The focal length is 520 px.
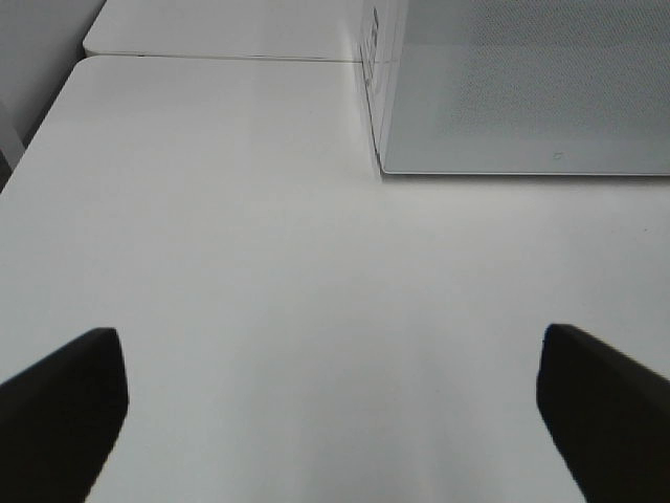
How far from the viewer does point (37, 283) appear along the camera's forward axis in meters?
0.428

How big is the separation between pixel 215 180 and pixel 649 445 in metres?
0.474

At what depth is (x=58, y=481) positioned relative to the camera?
0.093 m

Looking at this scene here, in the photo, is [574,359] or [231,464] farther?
[231,464]

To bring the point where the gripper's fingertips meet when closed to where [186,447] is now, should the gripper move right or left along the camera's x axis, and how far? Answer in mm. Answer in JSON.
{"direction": "left", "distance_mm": 95}

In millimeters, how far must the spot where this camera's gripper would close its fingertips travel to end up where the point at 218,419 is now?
264

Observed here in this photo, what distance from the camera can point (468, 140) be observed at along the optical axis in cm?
48.4

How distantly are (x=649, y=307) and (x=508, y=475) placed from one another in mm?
195

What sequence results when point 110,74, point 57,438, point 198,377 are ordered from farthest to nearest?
1. point 110,74
2. point 198,377
3. point 57,438

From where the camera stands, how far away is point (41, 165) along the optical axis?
0.528m

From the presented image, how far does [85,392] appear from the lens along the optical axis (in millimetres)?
102

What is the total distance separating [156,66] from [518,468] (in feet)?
1.948

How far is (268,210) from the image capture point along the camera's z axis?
1.614ft

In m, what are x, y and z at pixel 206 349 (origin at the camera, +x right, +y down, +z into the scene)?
(-0.095, 0.091, 0.389)

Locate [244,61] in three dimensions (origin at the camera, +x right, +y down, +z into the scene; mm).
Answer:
(-115, -217, 673)

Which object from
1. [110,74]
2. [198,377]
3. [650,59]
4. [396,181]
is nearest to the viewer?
[198,377]

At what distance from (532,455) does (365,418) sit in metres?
0.111

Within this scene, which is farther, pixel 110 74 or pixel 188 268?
pixel 110 74

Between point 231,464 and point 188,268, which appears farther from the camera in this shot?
point 188,268

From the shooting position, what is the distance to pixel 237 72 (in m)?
0.653

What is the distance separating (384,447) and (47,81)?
57.4 centimetres

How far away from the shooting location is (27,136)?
1.946ft

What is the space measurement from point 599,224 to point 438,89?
0.662 feet

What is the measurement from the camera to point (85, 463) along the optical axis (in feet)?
0.336

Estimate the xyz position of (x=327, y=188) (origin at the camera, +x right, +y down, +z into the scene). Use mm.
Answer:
(-6, -41, 515)

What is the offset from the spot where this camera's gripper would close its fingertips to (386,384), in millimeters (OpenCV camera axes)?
(39, 80, 253)

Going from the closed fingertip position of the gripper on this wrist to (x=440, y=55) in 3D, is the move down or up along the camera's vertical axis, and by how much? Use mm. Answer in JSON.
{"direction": "up", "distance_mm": 169}
